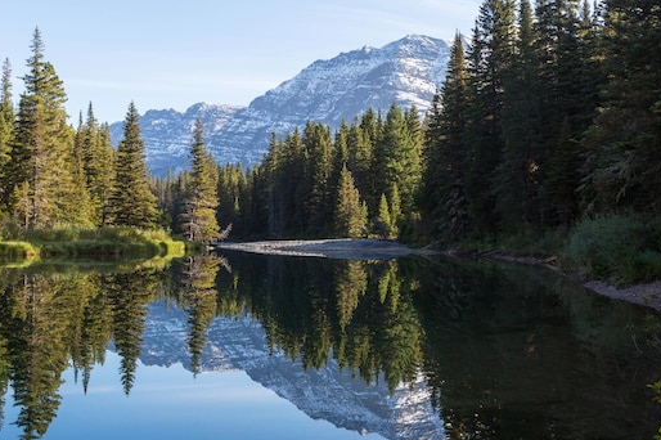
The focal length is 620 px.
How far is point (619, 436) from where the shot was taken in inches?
301

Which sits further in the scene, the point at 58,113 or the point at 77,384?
the point at 58,113

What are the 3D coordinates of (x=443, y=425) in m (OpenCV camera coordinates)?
(1.55, 2.82, 8.56)

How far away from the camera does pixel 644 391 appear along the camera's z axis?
9572mm

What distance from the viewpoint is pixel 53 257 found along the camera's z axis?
148 feet

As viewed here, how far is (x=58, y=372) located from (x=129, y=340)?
3.60 metres

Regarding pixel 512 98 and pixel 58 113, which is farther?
pixel 58 113

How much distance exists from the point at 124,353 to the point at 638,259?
17397mm

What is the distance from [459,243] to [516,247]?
11.0m

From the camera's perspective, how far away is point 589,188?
34919 millimetres

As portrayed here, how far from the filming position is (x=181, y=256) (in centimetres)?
5698

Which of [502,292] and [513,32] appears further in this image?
[513,32]

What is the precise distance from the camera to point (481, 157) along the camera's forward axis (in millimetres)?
51592

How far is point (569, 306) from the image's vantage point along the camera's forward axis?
64.3 feet

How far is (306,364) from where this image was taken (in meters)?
12.5

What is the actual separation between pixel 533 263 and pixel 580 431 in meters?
33.7

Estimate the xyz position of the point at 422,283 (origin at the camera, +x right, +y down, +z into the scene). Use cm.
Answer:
(425, 295, 2889)

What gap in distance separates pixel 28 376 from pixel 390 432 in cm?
628

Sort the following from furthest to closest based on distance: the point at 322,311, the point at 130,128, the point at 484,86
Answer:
the point at 130,128
the point at 484,86
the point at 322,311

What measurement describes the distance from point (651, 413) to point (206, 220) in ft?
220

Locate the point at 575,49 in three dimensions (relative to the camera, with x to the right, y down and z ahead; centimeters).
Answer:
(1670, -1161, 4272)

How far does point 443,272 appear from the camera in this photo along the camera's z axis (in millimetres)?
35725

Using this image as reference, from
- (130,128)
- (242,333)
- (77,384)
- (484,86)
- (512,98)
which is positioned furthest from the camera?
(130,128)
